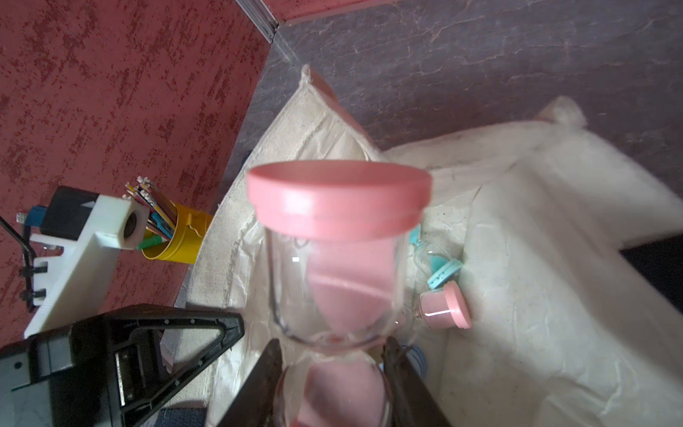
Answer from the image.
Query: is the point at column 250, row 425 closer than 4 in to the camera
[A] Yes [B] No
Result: [A]
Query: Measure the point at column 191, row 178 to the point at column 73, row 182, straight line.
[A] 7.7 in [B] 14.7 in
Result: [A]
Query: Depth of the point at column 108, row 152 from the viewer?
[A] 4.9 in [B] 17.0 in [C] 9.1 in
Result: [B]
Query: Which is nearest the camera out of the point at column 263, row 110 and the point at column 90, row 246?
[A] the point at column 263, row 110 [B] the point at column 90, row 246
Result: [B]
